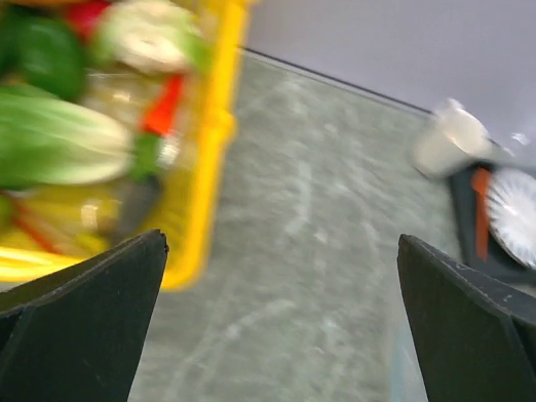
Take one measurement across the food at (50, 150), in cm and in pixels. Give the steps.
Actual size: about 10.1 cm
Opposite edges: (50, 183), (52, 94)
Size in the image = sqrt((52 - 50)^2 + (183 - 94)^2) = 89 px
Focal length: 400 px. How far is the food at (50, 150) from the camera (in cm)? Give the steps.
Depth = focal length * actual size / size in the image = 400 * 10.1 / 89 = 45.4 cm
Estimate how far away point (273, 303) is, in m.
0.549
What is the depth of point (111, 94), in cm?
53.3
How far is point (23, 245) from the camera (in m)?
0.450
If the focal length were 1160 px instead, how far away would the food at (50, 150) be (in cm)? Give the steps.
Depth = focal length * actual size / size in the image = 1160 * 10.1 / 89 = 131.6 cm
